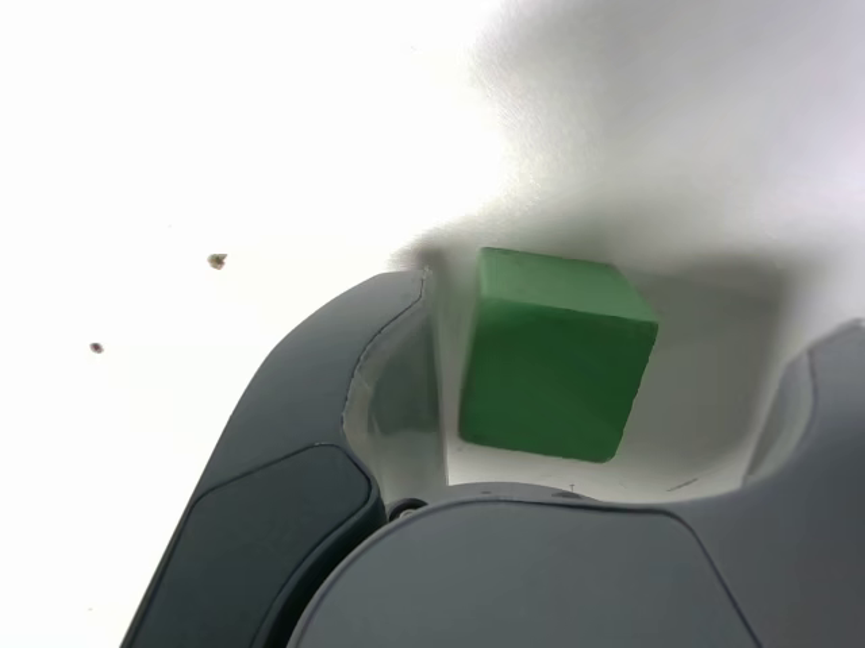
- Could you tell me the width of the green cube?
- roughly 4cm
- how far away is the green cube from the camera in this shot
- roughly 12cm
